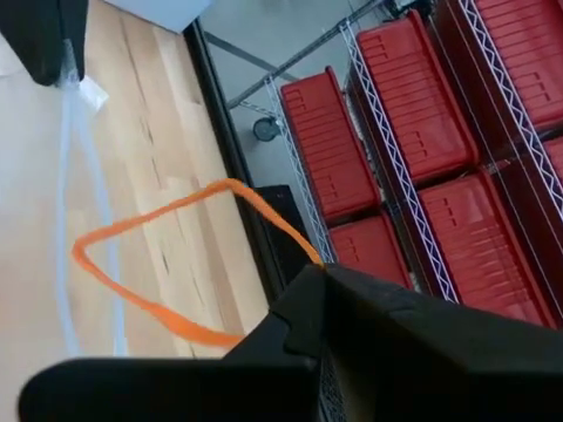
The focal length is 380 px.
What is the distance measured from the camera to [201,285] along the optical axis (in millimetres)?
377

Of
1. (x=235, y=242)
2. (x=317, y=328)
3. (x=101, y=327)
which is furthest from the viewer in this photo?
(x=235, y=242)

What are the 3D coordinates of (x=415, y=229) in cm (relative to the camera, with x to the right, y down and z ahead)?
(41.0, 5.6, 115.6)

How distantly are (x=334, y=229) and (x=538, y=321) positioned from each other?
25.65 inches

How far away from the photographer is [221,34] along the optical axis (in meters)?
2.11

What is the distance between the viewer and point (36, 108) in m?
0.31

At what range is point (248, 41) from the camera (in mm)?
2331

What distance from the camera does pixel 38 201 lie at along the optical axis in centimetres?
28.2

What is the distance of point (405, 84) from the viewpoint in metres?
1.22

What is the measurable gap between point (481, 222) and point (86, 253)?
1087 mm

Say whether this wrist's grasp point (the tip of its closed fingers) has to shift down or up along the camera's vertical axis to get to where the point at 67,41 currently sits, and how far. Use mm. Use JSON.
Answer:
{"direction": "up", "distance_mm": 71}

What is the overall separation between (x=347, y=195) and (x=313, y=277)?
127.5 cm

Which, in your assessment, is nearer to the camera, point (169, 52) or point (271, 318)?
point (271, 318)

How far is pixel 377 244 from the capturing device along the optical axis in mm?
1293

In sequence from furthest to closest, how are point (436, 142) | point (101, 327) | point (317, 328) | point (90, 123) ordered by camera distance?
point (436, 142) → point (90, 123) → point (101, 327) → point (317, 328)

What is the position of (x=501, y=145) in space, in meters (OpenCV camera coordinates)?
(0.628, -0.186, 1.076)

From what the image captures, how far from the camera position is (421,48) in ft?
4.06

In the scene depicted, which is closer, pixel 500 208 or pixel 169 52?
pixel 169 52

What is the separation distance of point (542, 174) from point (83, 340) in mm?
1068

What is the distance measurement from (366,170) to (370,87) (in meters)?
0.28

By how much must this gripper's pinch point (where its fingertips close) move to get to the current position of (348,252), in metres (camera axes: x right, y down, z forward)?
(0.221, 0.125, 1.197)

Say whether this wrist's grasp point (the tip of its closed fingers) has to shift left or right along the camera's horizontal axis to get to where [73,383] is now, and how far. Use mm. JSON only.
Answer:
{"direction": "left", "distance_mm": 30}

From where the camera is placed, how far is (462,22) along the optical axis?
1091 mm

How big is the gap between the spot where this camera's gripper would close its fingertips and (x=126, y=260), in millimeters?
258

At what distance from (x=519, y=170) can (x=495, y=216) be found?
0.14 meters

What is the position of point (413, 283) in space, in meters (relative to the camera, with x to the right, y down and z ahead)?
(0.437, 0.239, 1.252)

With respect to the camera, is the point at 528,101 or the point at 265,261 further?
the point at 528,101
